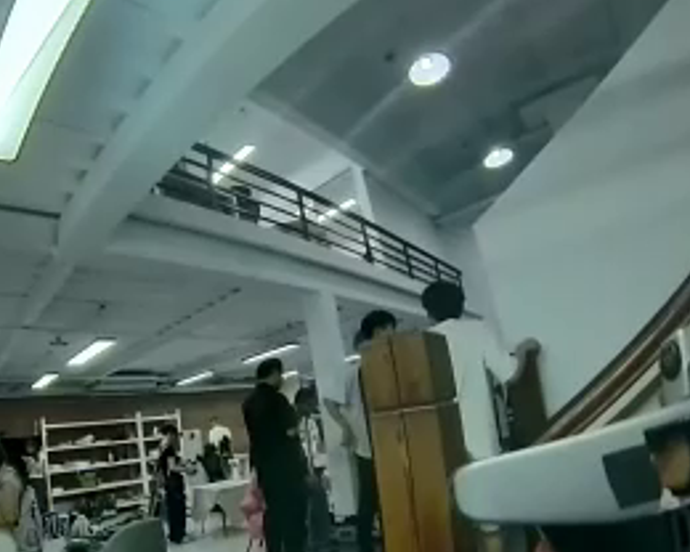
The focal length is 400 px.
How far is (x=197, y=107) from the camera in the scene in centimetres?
147.5

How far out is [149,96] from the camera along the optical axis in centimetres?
151.8

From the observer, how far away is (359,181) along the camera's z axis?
20.734 ft

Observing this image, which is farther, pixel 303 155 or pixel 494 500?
pixel 303 155

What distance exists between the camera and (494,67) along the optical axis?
504.6cm

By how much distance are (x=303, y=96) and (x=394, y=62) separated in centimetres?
110.8

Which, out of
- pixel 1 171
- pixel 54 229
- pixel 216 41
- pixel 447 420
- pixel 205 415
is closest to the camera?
pixel 447 420

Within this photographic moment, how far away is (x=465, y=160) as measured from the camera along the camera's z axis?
6.935 meters

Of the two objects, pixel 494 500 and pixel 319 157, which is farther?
pixel 319 157

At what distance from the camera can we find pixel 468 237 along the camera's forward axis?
826.6cm

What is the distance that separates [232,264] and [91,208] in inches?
54.20

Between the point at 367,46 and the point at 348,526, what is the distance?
4862 millimetres

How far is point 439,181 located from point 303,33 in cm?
645.4

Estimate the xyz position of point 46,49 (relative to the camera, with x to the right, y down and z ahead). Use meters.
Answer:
(-0.768, -0.685, 0.883)

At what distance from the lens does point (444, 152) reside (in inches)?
260.29

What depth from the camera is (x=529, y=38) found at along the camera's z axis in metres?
4.636

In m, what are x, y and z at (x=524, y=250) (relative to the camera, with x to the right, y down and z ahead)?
(0.903, -0.145, 2.066)

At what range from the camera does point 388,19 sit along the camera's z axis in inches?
161.14

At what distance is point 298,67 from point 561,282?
368.3 cm

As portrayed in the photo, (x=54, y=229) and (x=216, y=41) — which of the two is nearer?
(x=216, y=41)

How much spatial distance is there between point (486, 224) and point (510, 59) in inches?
153.49

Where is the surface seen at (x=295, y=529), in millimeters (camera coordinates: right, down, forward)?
(-275, 1758, 2428)

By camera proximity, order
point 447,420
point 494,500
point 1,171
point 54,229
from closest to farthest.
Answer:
1. point 494,500
2. point 447,420
3. point 1,171
4. point 54,229
